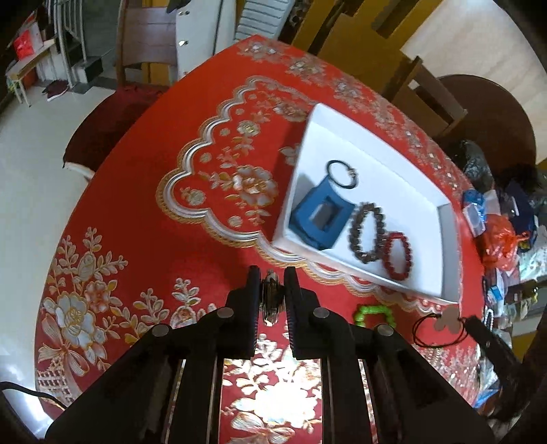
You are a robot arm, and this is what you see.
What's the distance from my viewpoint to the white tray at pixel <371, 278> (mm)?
Maybe 198 millimetres.

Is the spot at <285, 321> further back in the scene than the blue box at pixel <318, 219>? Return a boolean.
false

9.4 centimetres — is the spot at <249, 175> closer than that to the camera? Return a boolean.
false

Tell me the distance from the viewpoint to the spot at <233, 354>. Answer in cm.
6.5 centimetres, roughly.

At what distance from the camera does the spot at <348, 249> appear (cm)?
That's 21.9 centimetres.

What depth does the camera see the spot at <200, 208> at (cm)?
Its depth is about 18.6 centimetres.

